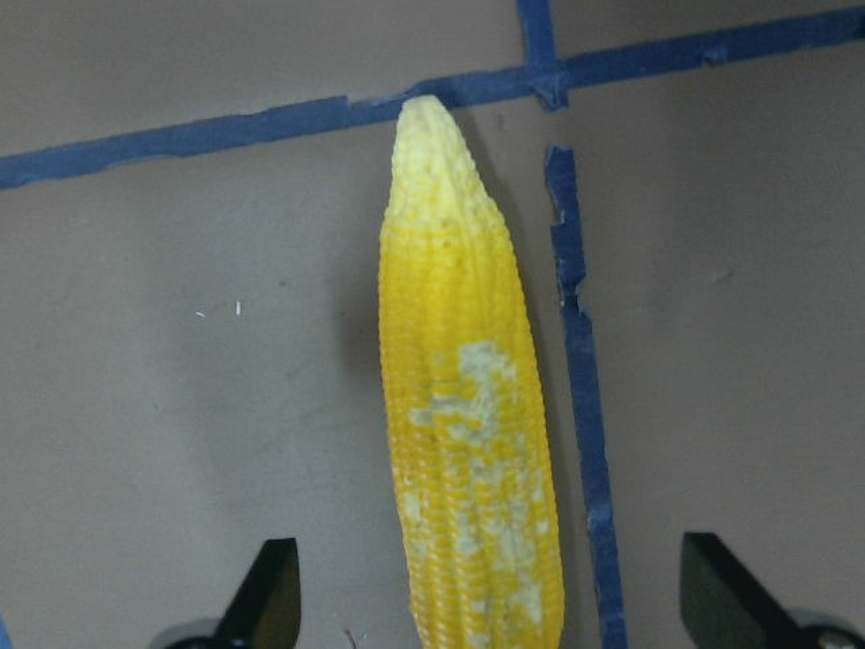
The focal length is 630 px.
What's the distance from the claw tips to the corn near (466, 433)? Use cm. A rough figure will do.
3 centimeters.
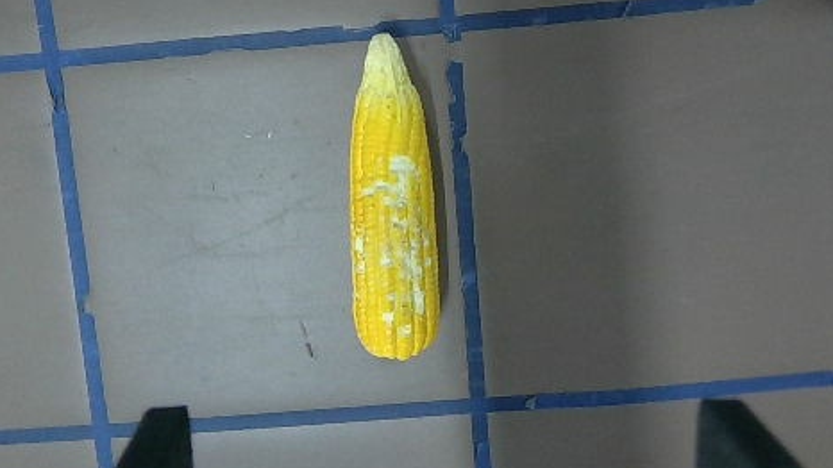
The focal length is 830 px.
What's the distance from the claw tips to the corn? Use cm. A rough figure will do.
29 centimeters.
